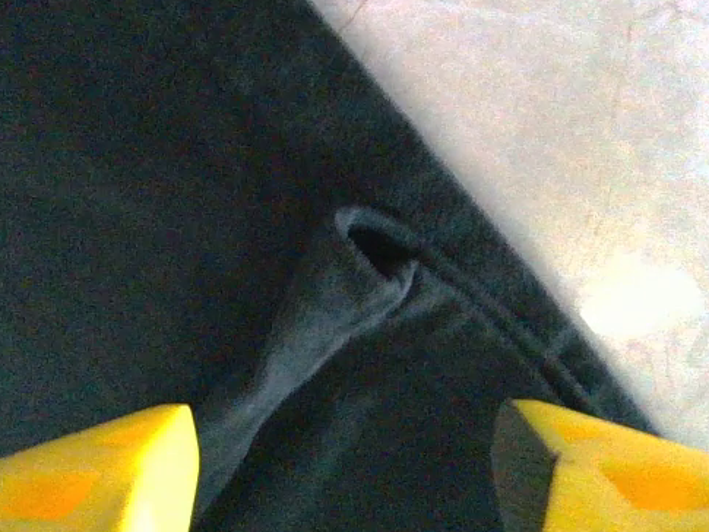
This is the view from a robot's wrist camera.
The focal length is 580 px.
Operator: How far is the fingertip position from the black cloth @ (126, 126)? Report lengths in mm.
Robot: 78
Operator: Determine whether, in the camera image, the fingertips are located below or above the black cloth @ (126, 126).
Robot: below
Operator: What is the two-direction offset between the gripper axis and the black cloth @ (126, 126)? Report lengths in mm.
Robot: 47 left, 36 up
